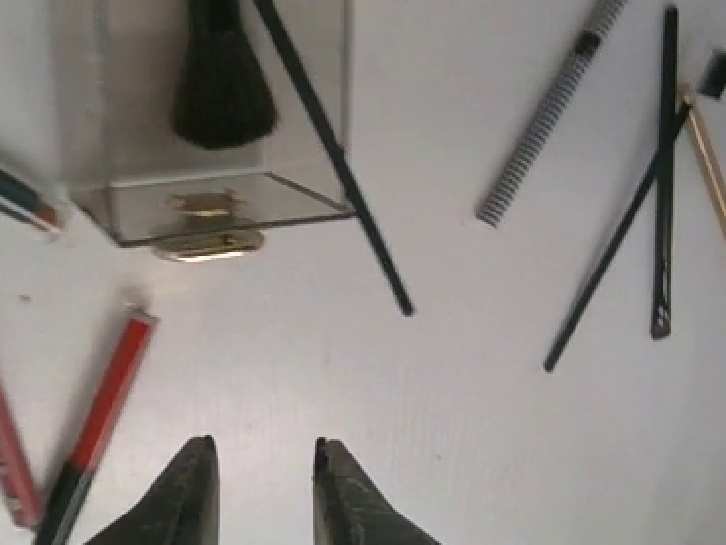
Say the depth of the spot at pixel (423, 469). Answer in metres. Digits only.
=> 0.426
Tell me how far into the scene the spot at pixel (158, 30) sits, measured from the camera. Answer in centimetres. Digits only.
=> 29.8
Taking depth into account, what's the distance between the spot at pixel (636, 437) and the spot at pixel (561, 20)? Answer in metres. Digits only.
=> 0.249
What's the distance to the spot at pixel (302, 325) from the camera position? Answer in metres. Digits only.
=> 0.363
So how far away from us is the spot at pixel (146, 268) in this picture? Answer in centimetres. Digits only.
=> 31.8
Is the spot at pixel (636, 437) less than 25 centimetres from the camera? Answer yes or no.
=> No
